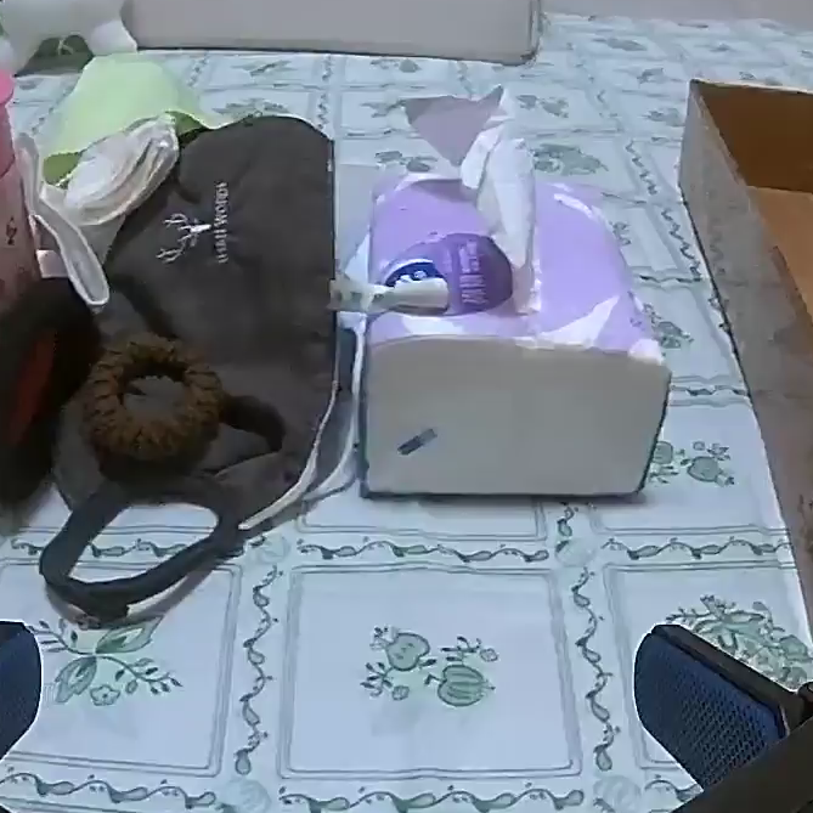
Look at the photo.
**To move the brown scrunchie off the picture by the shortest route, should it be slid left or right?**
left

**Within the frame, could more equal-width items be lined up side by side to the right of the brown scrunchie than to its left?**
yes

